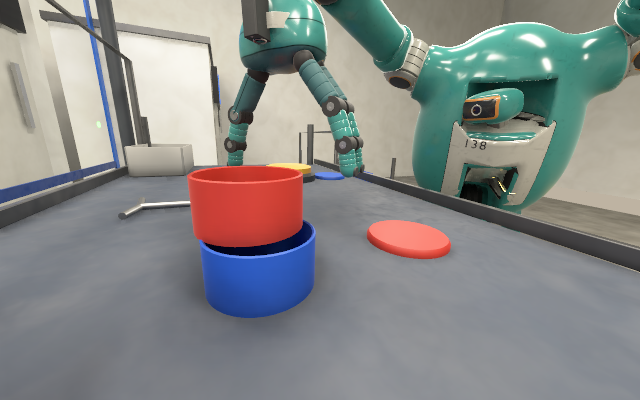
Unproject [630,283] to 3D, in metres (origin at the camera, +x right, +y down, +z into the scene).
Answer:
(0.313, 0.084, 0.241)

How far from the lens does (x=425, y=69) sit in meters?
0.617

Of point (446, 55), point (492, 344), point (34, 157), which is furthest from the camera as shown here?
point (34, 157)

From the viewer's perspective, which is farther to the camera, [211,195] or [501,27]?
[501,27]

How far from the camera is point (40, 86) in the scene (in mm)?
2287

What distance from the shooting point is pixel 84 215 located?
0.388m

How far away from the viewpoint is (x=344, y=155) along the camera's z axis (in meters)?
0.211

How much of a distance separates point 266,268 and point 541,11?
840.1 centimetres

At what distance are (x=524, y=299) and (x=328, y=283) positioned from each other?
17.4cm

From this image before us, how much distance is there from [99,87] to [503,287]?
12.004 ft

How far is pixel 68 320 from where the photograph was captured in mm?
174

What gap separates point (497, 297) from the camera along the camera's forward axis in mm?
213

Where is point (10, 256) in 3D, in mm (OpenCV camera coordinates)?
(-335, 61, 259)

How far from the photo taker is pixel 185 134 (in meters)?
2.938

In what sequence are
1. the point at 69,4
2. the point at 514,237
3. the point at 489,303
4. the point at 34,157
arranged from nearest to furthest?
the point at 489,303 → the point at 514,237 → the point at 34,157 → the point at 69,4

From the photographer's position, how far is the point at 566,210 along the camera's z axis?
3.480 meters

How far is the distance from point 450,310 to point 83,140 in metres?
3.683

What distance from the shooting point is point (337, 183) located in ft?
2.338

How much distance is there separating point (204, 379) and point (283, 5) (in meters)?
0.272

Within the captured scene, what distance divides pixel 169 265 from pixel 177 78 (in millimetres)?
3281

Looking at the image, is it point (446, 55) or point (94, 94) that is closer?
point (446, 55)

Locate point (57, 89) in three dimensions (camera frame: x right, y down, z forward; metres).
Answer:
(-3.840, -1.616, 3.496)

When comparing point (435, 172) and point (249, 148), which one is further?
point (249, 148)
